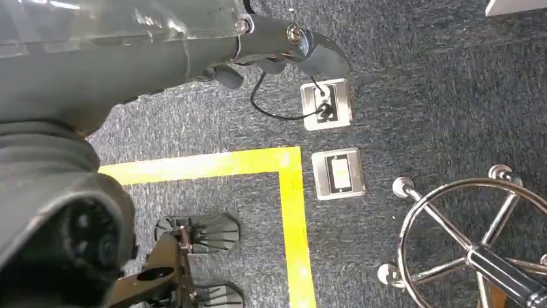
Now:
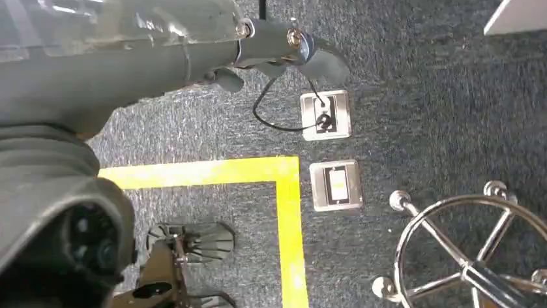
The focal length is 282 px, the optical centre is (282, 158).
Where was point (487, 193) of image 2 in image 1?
[492, 177]
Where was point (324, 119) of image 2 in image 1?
[324, 107]
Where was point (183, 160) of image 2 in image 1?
[187, 153]
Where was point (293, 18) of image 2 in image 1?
[291, 9]
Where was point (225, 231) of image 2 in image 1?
[230, 222]
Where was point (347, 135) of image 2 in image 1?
[348, 123]
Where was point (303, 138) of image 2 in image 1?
[304, 128]
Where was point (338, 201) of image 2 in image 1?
[341, 190]
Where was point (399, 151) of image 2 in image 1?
[401, 138]
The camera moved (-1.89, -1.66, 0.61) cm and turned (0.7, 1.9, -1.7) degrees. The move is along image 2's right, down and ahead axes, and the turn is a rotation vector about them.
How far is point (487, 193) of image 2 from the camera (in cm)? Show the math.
Match in image 1: (492, 177)
Lens distortion: small
With the camera's turn undone = (492, 177) rotated by (-0.7, -1.9, 1.7) degrees = (477, 186)
Parallax in x = 477 - 487 = -10 px
Pixels from centre = 477 - 282 = 195 px
Depth = (focal length * move right - pixels from centre * move ahead) / parallax = (282 * (-1.89) - 195 * 0.61) / (-10) = (-532.98 - 118.95) / (-10) = -651.93 / (-10) = 65.2 cm
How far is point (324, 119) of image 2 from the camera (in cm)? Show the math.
Match in image 1: (324, 107)
Lens distortion: small
With the camera's turn undone = (324, 107) rotated by (-0.7, -1.9, 1.7) degrees = (316, 112)
Parallax in x = 316 - 324 = -8 px, too small to triangulate
Estimated depth: about 70.7 cm
